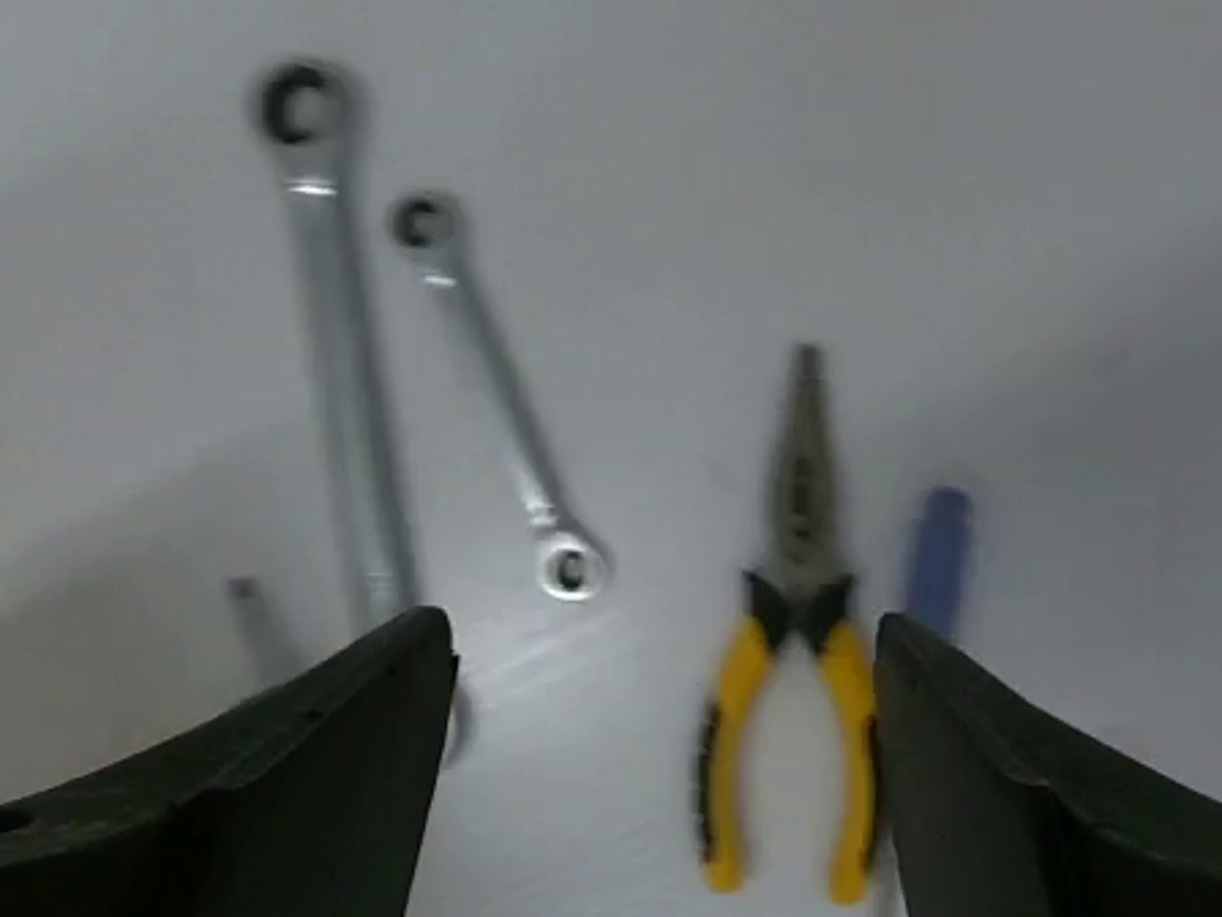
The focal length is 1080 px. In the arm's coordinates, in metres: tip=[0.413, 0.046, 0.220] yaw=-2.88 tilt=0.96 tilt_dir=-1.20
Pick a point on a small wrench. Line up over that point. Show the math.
Small wrench: pixel (424, 222)
Spot straight below the gripper: (780, 611)
Gap right in the image: about -0.118 m
Gap up in the image: about 0.129 m
Image right, in the arm's axes = (cos(yaw), sin(yaw)) = (cos(-2.88), sin(-2.88)) = (-0.966, -0.259)
Image up, in the arm's axes = (-sin(yaw), cos(yaw)) = (0.259, -0.966)
Move = gap right * image right + gap up * image up = -0.118 * (-0.966, -0.259) + 0.129 * (0.259, -0.966) = (0.147, -0.094) m
New position = tip + move = (0.413, 0.046) + (0.147, -0.094) = (0.560, -0.048) m
Distance to move = sqrt(0.147^2 + (-0.094)^2) = 0.174 m
Already lined up (within 0.02 m)? 0.174 >= 0.02, so no
